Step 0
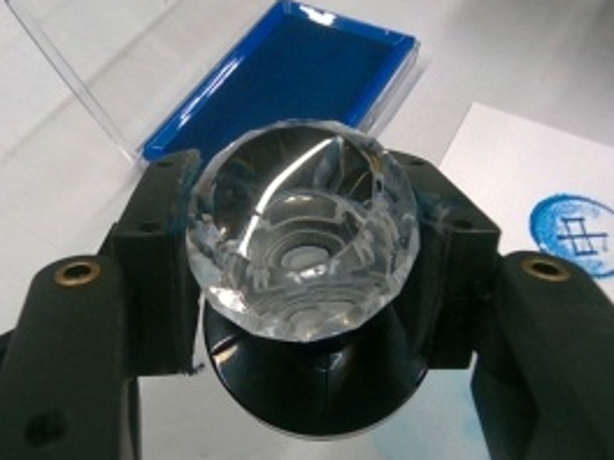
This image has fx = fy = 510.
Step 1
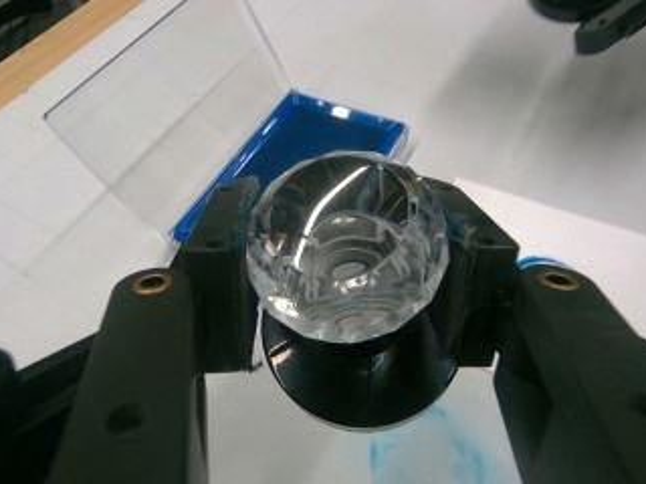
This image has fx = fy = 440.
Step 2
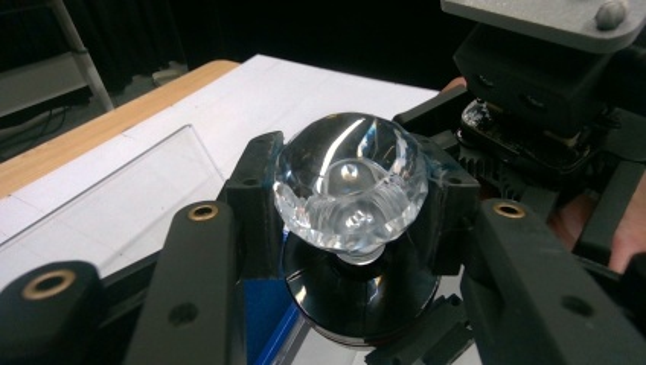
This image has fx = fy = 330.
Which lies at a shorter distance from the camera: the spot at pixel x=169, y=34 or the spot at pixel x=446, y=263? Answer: the spot at pixel x=446, y=263
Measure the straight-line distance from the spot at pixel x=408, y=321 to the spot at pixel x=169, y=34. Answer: 228.1 centimeters
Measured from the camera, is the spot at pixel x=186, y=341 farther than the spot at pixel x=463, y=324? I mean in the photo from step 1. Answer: no
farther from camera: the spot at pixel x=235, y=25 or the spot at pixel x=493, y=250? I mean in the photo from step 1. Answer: the spot at pixel x=235, y=25
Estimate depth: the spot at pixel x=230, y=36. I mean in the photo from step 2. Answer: 110.8 centimeters
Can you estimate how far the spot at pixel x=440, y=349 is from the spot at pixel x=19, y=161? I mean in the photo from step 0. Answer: 24.4 centimeters
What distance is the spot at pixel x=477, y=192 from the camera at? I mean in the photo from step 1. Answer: 25.8 centimeters
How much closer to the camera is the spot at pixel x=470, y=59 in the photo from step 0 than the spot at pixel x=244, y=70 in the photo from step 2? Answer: 24.9 centimeters
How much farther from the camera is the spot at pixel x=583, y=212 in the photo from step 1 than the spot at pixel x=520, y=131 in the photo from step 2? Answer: 12.0 centimeters
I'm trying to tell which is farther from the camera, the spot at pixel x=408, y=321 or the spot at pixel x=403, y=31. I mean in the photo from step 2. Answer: the spot at pixel x=403, y=31
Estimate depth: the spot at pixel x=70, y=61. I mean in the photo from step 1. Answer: 37.0 centimeters
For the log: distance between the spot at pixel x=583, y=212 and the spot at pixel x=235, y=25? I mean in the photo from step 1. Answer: 23.0 centimeters
